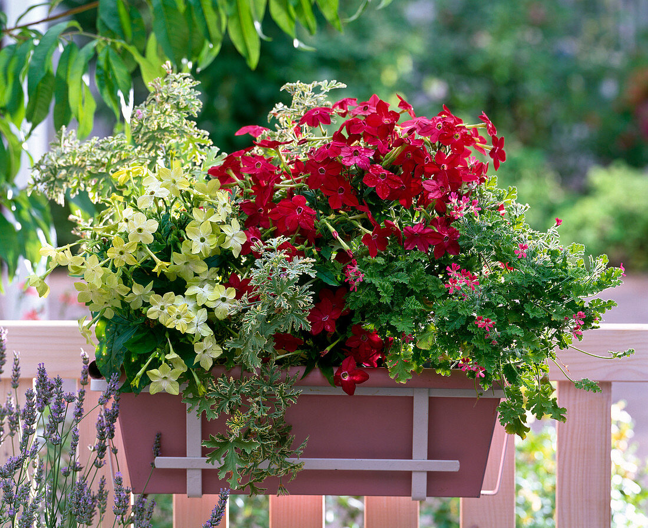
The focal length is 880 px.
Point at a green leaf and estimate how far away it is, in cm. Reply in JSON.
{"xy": [82, 91], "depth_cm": 152.3}
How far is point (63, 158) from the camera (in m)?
1.379
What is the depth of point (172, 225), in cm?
126.3
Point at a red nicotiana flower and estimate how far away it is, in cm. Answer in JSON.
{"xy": [293, 215], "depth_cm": 120.4}
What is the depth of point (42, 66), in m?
1.493
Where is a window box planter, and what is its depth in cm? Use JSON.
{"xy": [338, 440], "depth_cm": 127.9}
